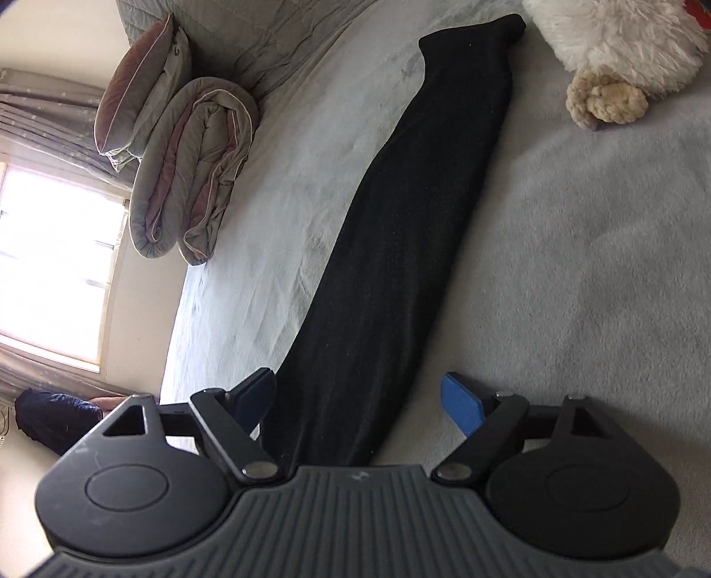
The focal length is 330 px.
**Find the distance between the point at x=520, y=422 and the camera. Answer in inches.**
2.9 inches

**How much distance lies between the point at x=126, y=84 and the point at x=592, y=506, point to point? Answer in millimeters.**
988 millimeters

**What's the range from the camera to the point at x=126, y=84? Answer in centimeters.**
55.0 centimeters

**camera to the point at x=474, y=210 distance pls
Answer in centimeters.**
16.0 centimeters

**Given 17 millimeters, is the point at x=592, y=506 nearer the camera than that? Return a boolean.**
false

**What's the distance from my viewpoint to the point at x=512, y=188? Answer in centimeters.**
14.2 centimeters

